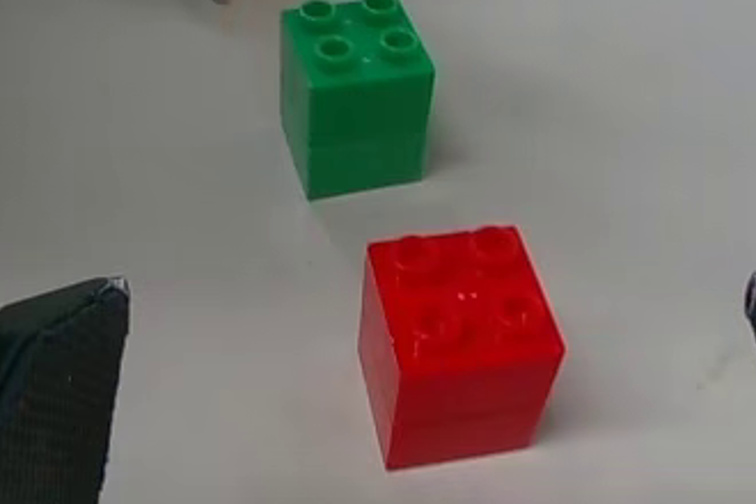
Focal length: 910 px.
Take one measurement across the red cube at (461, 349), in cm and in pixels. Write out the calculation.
True size ~ 4.3 cm
Edge pixels: (442, 234), (479, 456)
Size in pixels = sqrt((479 - 442)**2 + (456 - 234)**2) = 225 px
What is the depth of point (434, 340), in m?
0.148
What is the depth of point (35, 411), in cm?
7.4
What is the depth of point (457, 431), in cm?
16.4
